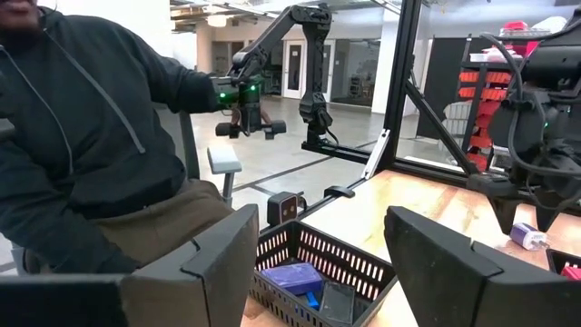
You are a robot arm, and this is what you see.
Of point column 315, row 146 and the dark hoodie at column 83, row 154, the lower depth value goes to the dark hoodie at column 83, row 154.
How much farther point column 247, row 33 is than point column 103, row 222 from the camera: 4061 mm.
By my estimate, point column 480, row 25 is 3530 mm from the camera.
